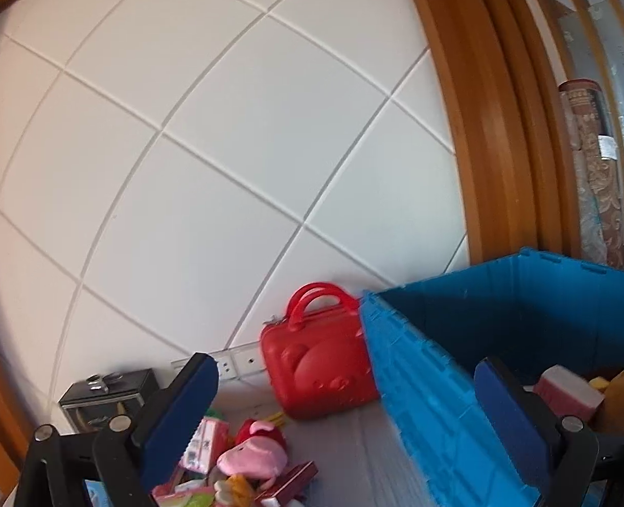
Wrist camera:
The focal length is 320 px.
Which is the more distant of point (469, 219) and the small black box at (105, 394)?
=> Point (469, 219).
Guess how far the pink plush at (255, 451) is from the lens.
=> About 430 millimetres.
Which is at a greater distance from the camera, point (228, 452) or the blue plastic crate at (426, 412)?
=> Point (228, 452).
